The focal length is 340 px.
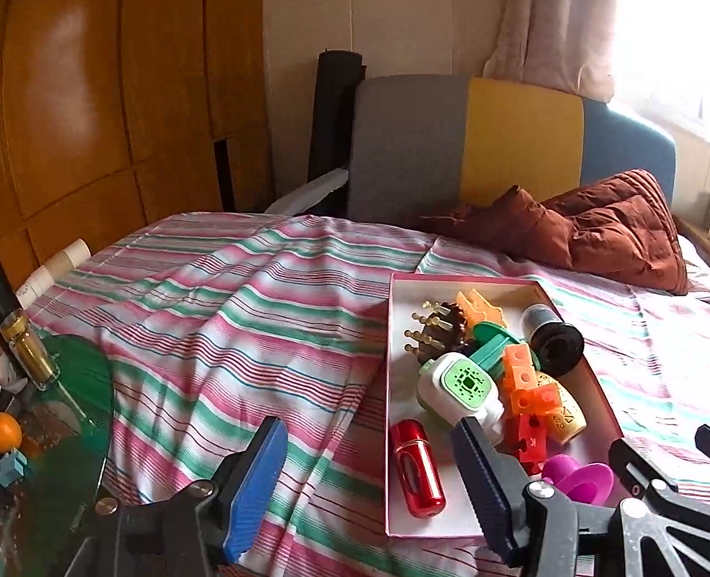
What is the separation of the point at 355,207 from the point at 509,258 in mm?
739

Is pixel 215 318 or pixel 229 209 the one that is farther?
pixel 229 209

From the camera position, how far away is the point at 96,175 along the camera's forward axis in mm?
689

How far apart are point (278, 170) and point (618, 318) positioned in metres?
1.479

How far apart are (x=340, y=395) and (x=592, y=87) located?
1178 mm

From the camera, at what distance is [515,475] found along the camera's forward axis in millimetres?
73

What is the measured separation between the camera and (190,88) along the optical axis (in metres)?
0.932

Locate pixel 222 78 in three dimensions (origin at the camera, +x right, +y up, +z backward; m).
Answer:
(-0.508, 0.822, -1.065)

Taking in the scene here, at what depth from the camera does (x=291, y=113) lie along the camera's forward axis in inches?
53.88

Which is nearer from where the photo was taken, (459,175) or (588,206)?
(588,206)

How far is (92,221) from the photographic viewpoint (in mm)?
705

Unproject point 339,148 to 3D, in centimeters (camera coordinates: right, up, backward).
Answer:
(-6.0, 51.4, -117.1)

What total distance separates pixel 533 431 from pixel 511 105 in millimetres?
1003

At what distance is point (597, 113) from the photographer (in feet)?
2.489

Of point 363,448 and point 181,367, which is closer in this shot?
point 363,448

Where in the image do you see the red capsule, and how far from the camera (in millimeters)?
[417, 467], 193 millimeters

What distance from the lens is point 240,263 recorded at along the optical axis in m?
0.511

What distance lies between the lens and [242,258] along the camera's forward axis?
530mm
